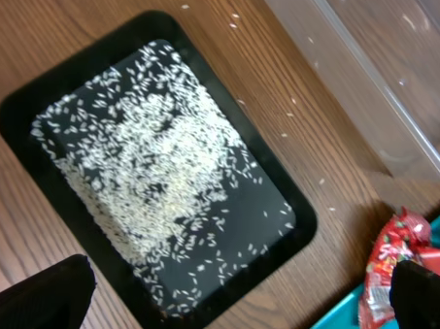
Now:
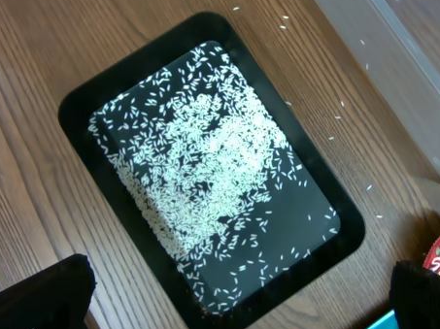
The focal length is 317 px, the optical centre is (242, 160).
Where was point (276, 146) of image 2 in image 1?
[230, 144]
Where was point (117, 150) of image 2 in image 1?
[64, 155]
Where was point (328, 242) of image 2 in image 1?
[285, 236]
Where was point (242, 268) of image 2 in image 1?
[200, 268]
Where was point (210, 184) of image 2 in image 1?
[164, 186]
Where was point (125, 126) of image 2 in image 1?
[73, 129]
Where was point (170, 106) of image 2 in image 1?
[120, 107]
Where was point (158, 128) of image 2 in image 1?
[108, 130]
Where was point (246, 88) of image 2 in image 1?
[198, 88]
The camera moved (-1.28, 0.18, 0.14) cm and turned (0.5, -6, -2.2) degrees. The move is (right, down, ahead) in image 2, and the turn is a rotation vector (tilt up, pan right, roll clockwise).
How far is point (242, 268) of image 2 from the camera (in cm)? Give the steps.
Match in image 1: (200, 268)
Lens distortion: small
Corrected for the turn = (200, 268) rotated by (-0.5, 6, 2.2) degrees = (229, 269)
Disparity in x = 229 - 242 = -13 px
Pixels from centre = 229 - 242 = -13 px
Depth = (focal length × move right - pixels from centre × move ahead) / disparity = (317 × (-1.28) - (-13) × 0.14) / (-13) = (-405.76 - (-1.82)) / (-13) = -403.94 / (-13) = 31.1 cm
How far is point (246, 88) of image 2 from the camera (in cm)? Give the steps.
Match in image 1: (198, 88)
Lens distortion: small
Corrected for the turn = (198, 88) rotated by (-0.5, 6, 2.2) degrees = (234, 91)
Disparity in x = 234 - 246 = -12 px
Pixels from centre = 234 - 242 = -8 px
Depth = (focal length × move right - pixels from centre × move ahead) / disparity = (317 × (-1.28) - (-8) × 0.14) / (-12) = (-405.76 - (-1.12)) / (-12) = -404.64 / (-12) = 33.7 cm
